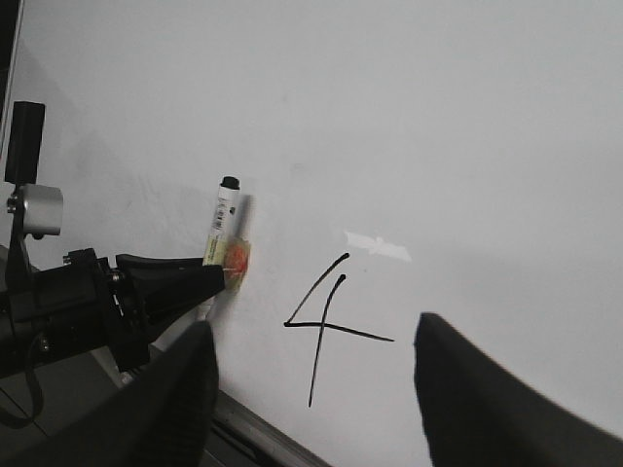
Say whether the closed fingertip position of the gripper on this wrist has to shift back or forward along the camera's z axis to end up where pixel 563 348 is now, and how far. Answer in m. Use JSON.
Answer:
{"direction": "forward", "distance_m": 0.120}

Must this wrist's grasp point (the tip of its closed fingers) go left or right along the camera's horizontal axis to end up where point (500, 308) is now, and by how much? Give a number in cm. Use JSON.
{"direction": "right", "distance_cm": 9.9}

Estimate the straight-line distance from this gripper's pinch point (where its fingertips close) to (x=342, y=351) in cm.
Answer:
21.6

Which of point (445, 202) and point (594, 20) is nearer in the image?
point (594, 20)

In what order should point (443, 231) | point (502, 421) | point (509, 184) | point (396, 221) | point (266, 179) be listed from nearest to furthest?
point (502, 421), point (509, 184), point (443, 231), point (396, 221), point (266, 179)

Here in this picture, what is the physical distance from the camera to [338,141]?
0.346m

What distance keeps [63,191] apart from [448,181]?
0.553m

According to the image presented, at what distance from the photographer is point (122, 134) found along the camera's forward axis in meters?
0.561

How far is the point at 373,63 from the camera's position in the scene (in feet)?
1.084

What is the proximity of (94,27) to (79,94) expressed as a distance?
0.293 feet

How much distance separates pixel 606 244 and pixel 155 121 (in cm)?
44.5

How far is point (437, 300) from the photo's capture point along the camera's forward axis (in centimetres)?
28.3

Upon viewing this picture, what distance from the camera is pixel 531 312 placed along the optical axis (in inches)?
9.76

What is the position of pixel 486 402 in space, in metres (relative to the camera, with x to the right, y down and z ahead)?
(0.027, 0.028, 0.076)

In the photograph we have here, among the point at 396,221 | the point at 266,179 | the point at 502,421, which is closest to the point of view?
the point at 502,421

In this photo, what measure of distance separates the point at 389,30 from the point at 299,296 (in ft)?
0.648

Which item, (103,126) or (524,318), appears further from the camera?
(103,126)

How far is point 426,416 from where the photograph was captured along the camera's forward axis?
0.106 m

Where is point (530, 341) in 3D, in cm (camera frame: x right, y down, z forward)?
(11.0, 6.1, 24.7)

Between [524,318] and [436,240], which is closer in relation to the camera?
[524,318]

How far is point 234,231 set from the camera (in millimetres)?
414

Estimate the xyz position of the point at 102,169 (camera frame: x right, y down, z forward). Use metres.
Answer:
(-0.259, -0.065, 0.583)

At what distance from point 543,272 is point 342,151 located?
0.157m

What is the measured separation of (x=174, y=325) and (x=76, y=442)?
41.1 centimetres

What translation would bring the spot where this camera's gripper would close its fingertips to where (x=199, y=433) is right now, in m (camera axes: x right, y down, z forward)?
(-0.025, 0.012, -0.018)

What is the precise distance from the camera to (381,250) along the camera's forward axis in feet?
1.023

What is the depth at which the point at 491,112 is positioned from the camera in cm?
27.1
